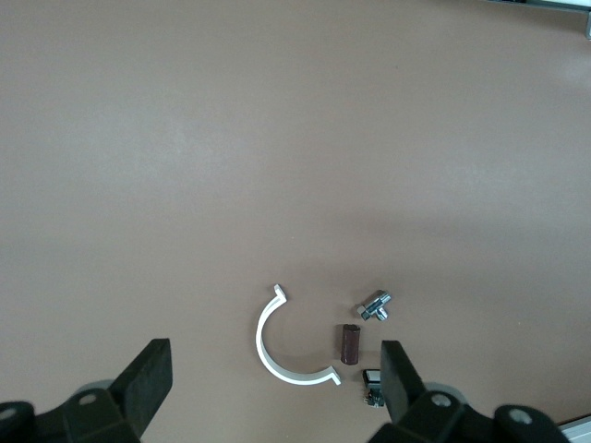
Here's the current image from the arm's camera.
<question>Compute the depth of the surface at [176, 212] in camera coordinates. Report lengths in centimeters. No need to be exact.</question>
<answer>58</answer>
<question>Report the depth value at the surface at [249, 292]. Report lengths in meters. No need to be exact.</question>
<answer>0.60</answer>
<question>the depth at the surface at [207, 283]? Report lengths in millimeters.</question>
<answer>594</answer>
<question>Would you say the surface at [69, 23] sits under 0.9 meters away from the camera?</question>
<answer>Yes.</answer>
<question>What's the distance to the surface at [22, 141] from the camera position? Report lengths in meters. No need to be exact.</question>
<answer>0.55</answer>
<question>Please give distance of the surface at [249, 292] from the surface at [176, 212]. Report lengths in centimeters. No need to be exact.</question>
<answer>18</answer>
